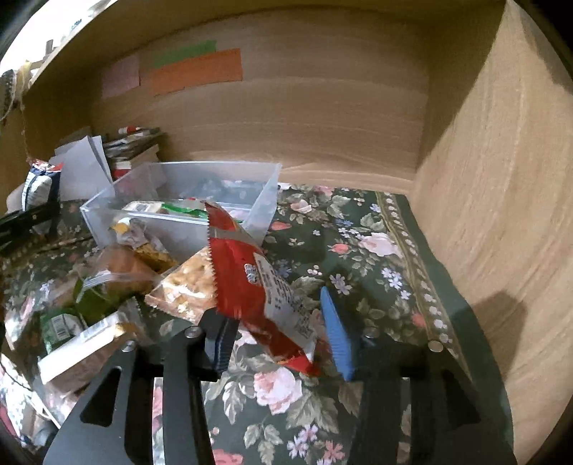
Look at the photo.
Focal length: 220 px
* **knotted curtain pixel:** not in the image
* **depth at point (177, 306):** 0.134 meters
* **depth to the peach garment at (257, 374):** not visible
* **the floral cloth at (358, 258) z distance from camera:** 0.241 meters
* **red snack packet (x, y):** (251, 286)
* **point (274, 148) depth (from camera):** 0.368 meters
